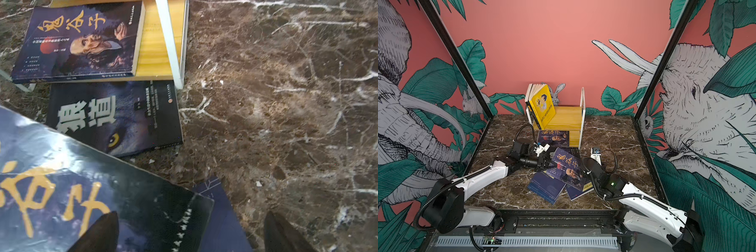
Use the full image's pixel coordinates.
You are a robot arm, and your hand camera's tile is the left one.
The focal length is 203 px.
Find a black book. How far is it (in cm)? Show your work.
Position in the image: (116, 116)
Endpoints: (46, 121), (177, 118)
Apparent size = √((177 - 46)² + (121 - 118)²) = 131 px
Actual size ≈ 21.1 cm
Depth = focal length × actual size / apparent size = 203 × 21.1 / 131 = 32.7 cm
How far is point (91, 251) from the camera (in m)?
0.069
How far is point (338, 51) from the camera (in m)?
0.342
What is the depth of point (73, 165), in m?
0.141
